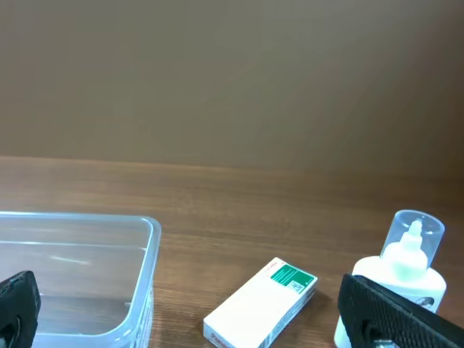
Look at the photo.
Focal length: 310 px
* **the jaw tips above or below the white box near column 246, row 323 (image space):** above
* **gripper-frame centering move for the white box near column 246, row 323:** 42 millimetres right, then 162 millimetres down
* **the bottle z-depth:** 223 millimetres
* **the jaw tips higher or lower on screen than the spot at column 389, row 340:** higher
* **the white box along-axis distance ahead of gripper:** 123 millimetres
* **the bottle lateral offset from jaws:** 144 millimetres right
